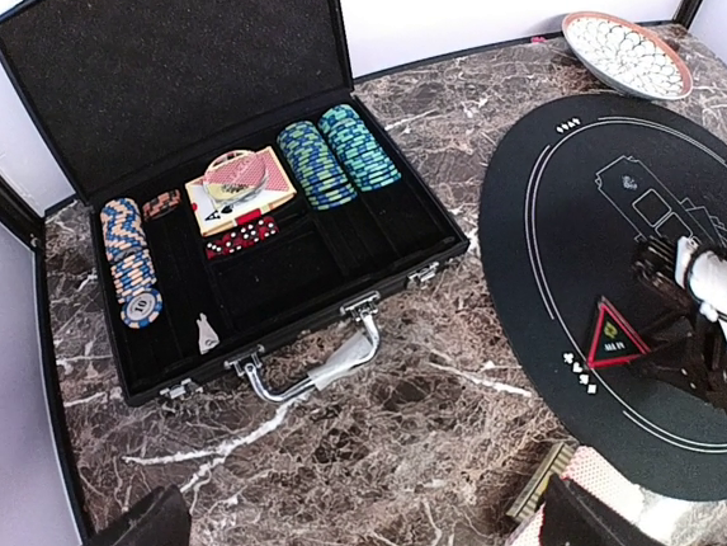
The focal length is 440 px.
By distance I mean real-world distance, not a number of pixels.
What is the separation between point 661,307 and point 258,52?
17.39 inches

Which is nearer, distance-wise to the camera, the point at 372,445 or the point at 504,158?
the point at 372,445

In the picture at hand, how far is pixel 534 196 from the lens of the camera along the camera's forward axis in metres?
0.397

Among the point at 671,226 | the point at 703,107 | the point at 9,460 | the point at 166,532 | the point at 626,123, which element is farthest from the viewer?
the point at 703,107

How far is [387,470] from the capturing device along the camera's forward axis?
29.2 cm

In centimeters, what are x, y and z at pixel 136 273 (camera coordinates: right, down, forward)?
(-18.8, 0.0, 32.8)

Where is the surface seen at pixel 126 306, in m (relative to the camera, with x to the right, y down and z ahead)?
(-0.198, 0.027, 0.326)

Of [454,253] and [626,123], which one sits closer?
[454,253]

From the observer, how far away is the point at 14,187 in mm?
384

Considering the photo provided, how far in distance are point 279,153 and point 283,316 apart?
6.61 inches

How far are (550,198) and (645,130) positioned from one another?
20.8 cm

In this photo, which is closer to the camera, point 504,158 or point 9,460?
point 9,460

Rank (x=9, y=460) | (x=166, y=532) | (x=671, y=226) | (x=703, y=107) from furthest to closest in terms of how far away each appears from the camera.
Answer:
1. (x=703, y=107)
2. (x=671, y=226)
3. (x=9, y=460)
4. (x=166, y=532)

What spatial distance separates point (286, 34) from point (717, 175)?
532mm

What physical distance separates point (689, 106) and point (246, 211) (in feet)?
2.038

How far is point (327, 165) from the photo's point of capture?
37.1 cm

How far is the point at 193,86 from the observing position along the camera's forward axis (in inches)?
13.84

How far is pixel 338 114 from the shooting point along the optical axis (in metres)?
0.395

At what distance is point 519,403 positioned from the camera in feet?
1.021

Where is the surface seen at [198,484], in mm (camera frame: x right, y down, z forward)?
(-124, 159, 286)

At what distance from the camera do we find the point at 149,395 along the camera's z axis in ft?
0.951

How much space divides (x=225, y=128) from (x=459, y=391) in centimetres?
31.9

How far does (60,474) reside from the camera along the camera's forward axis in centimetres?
32.0
